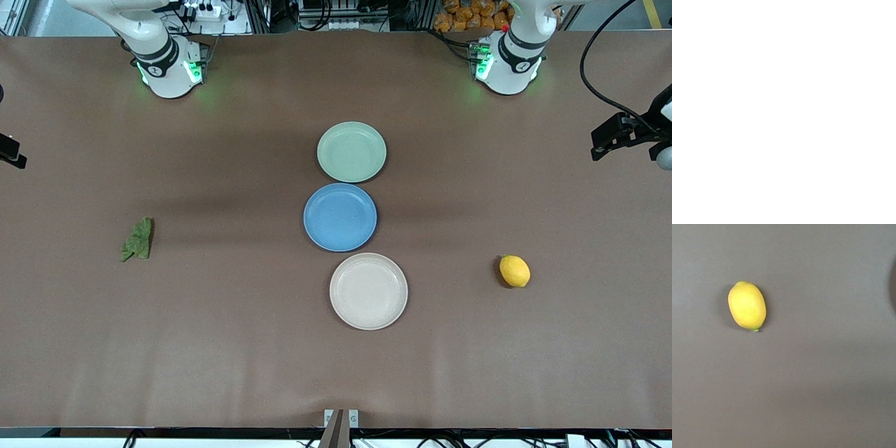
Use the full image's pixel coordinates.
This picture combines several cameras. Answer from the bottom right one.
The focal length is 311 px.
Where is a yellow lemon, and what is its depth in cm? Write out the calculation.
Location: (747, 305)
Edges: (739, 282), (756, 330)
Size in pixels = √((756 - 739)² + (330 - 282)²) = 51 px
Actual size ≈ 9.1 cm
Distance from the camera = focal length × actual size / size in pixels = 311 × 9.1 / 51 = 55.5 cm
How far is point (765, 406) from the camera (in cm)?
62.3
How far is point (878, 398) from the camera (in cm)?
61.5
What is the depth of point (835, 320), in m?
0.59
